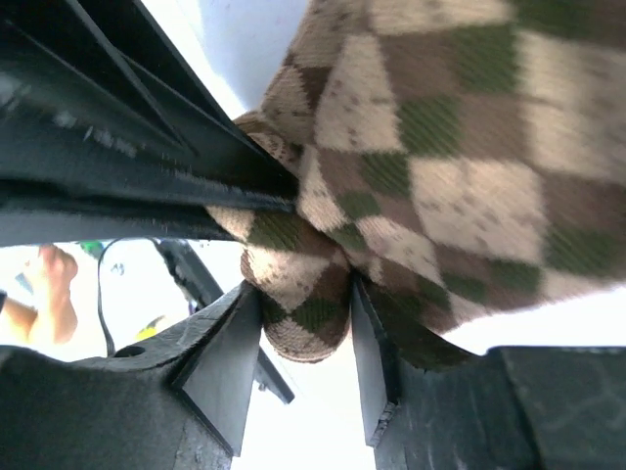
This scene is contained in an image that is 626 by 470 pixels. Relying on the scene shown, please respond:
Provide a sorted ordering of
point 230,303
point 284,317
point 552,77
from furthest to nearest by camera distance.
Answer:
1. point 284,317
2. point 230,303
3. point 552,77

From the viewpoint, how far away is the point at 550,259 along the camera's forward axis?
3.10 inches

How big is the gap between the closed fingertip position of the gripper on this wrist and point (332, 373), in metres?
0.140

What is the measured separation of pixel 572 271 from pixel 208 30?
0.124m

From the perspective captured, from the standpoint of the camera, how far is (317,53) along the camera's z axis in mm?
91

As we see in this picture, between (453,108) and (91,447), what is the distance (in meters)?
0.076

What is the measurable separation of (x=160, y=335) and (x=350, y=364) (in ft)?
0.528

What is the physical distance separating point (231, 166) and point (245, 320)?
0.045m

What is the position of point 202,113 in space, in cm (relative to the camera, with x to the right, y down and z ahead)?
(-3.3, -3.3, 10.6)

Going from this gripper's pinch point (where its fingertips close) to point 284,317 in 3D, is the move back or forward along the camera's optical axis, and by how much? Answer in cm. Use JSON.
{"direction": "back", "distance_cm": 1.9}

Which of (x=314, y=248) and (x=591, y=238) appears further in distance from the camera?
(x=314, y=248)

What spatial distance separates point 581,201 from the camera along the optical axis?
0.227 feet

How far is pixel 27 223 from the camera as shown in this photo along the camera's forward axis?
0.074 metres

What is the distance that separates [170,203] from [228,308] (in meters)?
0.032

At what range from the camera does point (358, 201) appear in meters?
0.097

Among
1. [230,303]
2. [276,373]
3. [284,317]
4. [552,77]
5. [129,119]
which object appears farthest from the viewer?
[276,373]

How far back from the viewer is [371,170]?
0.290ft

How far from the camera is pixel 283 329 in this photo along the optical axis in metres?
0.133

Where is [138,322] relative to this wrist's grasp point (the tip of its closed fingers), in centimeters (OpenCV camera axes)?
(-35.4, 15.8, 60.3)

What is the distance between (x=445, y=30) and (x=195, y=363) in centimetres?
7.4

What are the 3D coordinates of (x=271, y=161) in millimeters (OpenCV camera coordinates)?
(-15, -21, 115)

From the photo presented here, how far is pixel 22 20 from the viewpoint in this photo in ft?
0.254

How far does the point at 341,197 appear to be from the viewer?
100mm

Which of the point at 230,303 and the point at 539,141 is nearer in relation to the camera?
the point at 539,141

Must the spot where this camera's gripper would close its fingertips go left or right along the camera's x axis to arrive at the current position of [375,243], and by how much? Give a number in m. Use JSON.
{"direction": "right", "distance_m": 0.021}

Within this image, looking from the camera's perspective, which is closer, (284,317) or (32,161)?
(32,161)

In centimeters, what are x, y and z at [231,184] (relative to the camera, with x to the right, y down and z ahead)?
(-2.2, -1.2, 9.5)
